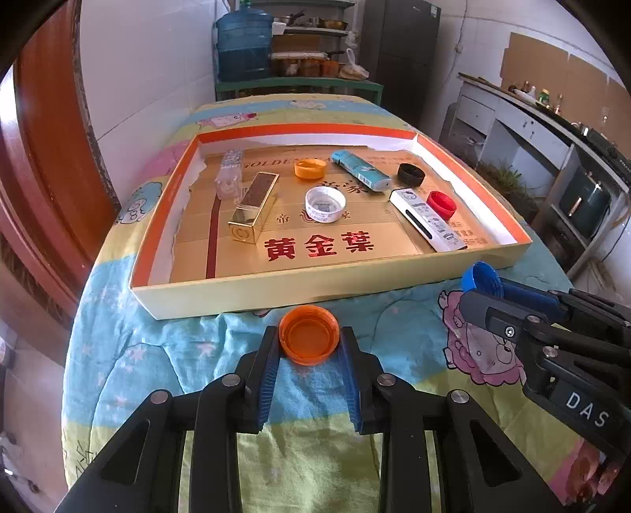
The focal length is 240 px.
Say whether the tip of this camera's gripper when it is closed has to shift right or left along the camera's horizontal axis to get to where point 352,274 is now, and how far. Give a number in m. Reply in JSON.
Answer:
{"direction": "right", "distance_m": 0.022}

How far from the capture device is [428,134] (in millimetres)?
1977

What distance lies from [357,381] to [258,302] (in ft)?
0.223

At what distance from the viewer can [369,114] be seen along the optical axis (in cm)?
45.4

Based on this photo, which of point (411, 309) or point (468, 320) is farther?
point (411, 309)

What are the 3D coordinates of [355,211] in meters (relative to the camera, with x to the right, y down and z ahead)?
(0.037, -0.049, 0.193)

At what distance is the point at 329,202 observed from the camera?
18.7cm

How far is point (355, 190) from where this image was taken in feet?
0.694

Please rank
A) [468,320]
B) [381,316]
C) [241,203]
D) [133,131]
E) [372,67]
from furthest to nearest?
[372,67], [133,131], [241,203], [381,316], [468,320]

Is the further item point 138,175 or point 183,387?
point 138,175

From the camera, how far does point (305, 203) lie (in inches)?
7.63

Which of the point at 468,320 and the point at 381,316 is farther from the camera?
the point at 381,316

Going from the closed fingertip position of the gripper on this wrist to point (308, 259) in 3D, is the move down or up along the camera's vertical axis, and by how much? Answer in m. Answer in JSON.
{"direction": "up", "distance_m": 0.042}

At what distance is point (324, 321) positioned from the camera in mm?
125

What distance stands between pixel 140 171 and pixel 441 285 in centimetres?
38.9

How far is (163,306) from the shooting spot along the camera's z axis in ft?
0.370

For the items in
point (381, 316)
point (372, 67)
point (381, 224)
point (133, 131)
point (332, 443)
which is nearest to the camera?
point (332, 443)

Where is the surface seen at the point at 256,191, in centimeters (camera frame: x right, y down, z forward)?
(-4.0, -5.8, 16.9)

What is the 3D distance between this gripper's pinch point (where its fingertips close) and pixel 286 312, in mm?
18

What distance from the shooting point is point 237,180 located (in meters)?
0.192

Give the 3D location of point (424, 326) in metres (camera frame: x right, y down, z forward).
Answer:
(0.069, 0.034, 0.133)

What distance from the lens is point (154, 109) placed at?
284 millimetres

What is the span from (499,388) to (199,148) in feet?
1.186

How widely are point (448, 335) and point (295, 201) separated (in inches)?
5.99

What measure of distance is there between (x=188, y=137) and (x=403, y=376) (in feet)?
1.405

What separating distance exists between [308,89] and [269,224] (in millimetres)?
2046

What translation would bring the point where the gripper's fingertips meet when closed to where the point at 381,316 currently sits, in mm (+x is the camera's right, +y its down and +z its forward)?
(42, -8, 6)
